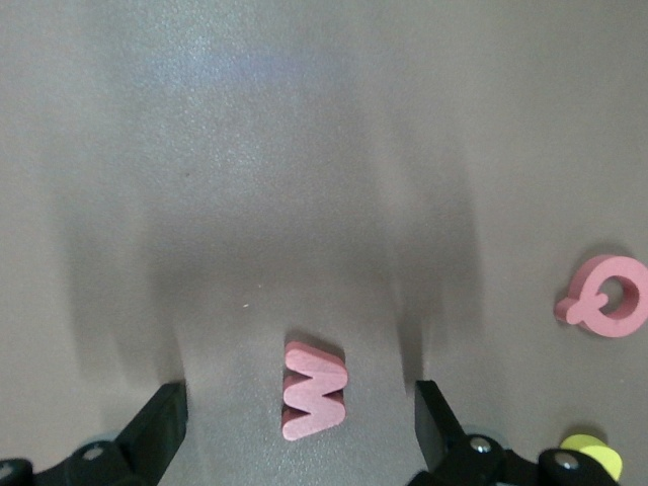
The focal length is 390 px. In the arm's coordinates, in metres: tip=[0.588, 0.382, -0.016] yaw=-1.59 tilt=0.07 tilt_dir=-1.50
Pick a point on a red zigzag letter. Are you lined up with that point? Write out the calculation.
Red zigzag letter: pixel (315, 391)
Where the gripper would land: (300, 387)
Error right in the picture ≈ 0.006 m
Error up in the picture ≈ 0.007 m
Picture right, in the arm's axes = (cos(yaw), sin(yaw)) = (cos(-1.59), sin(-1.59)) = (-0.019, -1.000)
Picture up, in the arm's axes = (-sin(yaw), cos(yaw)) = (1.000, -0.019)
Move = error right × picture right + error up × picture up = 0.006 × (-0.019, -1.000) + 0.007 × (1.000, -0.019) = (0.007, -0.006) m
Target = tip + move = (0.588, 0.382) + (0.007, -0.006) = (0.595, 0.376) m
Distance to move = √(0.007² + (-0.006)²) = 0.009 m
Lined up (within 0.02 m)? 0.009 < 0.02, so yes
